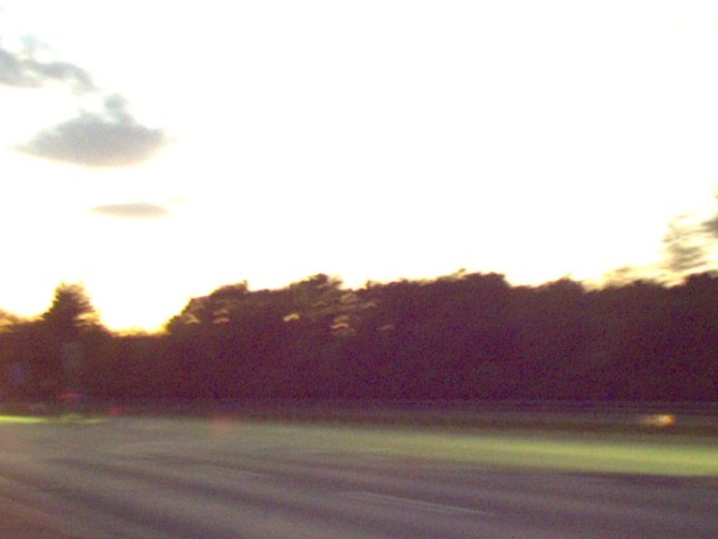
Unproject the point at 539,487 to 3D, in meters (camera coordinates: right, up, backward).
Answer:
(2.51, -2.94, -14.68)

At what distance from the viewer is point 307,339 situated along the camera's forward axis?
6830cm

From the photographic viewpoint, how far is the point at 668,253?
42.3 m

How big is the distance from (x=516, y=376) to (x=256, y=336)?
2592cm

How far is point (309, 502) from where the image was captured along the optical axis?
13.4m

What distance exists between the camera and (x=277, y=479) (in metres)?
16.9

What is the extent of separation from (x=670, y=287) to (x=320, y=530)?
3685cm

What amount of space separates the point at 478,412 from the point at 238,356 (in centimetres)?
3170

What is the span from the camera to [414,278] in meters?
59.6

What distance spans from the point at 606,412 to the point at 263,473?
95.4 ft

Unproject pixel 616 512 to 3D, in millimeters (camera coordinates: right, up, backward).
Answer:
(2818, -2576, -11516)

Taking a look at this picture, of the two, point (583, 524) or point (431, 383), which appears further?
point (431, 383)

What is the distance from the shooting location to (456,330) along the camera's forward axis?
170 ft

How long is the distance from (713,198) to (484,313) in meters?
12.4

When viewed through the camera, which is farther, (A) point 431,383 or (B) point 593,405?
(A) point 431,383

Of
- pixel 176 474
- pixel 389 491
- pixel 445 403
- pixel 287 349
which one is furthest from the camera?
pixel 287 349

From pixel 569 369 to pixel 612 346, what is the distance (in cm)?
708

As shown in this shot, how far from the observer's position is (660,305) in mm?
41834

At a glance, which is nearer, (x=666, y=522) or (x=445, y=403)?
(x=666, y=522)

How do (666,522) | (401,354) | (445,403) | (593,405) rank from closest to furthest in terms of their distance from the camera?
(666,522), (593,405), (445,403), (401,354)

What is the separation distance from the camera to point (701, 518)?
10.8 meters

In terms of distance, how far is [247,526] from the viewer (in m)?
11.0

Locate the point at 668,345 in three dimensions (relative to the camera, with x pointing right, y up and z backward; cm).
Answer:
(1224, -297, -4237)
